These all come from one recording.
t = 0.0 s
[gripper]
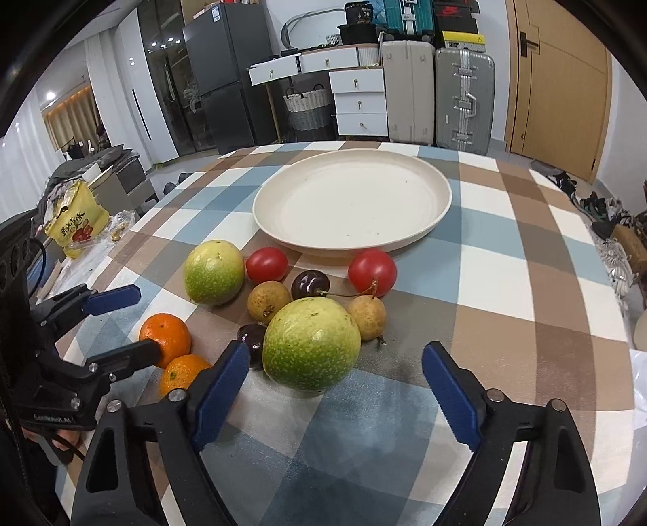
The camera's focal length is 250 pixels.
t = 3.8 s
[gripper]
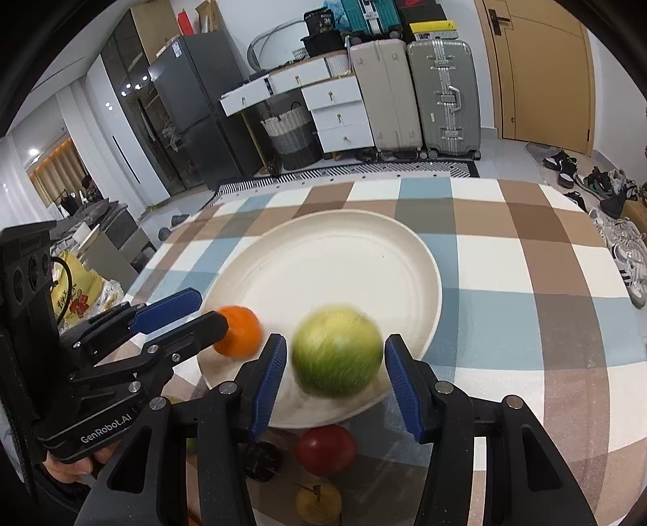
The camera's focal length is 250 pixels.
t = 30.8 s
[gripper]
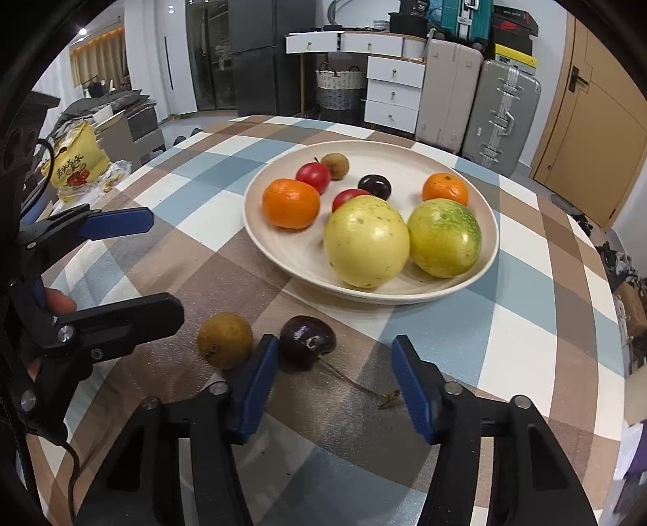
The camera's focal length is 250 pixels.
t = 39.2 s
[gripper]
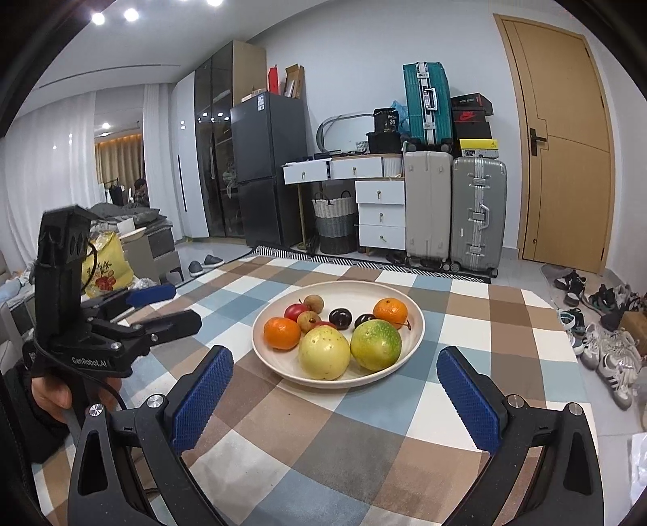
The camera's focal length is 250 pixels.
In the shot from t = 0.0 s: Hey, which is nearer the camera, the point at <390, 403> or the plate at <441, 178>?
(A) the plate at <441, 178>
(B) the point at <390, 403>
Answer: (B) the point at <390, 403>
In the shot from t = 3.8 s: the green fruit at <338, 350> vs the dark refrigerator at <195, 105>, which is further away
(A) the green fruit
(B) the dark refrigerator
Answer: (B) the dark refrigerator
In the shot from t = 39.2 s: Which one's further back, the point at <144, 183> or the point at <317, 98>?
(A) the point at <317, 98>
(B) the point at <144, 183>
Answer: (B) the point at <144, 183>
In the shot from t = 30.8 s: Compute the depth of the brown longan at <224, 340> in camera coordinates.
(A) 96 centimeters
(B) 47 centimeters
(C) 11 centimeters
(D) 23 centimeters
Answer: (C) 11 centimeters
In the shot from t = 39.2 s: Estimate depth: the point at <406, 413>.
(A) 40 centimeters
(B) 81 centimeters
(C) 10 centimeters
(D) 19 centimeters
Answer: (D) 19 centimeters
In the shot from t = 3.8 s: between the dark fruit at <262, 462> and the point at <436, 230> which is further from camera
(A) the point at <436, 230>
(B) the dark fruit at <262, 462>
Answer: (A) the point at <436, 230>
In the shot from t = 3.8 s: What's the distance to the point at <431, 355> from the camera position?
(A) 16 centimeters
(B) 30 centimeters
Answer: (A) 16 centimeters
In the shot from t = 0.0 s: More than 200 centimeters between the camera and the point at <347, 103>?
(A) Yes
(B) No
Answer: (B) No
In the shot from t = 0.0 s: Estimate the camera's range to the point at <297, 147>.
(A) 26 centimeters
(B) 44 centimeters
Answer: (B) 44 centimeters
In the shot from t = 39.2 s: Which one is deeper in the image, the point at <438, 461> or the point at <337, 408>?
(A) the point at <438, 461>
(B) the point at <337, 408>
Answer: (B) the point at <337, 408>
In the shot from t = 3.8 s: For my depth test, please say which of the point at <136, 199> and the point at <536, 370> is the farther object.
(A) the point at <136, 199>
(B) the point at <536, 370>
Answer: (A) the point at <136, 199>
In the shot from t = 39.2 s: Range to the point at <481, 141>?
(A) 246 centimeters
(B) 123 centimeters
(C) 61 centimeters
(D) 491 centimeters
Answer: (B) 123 centimeters
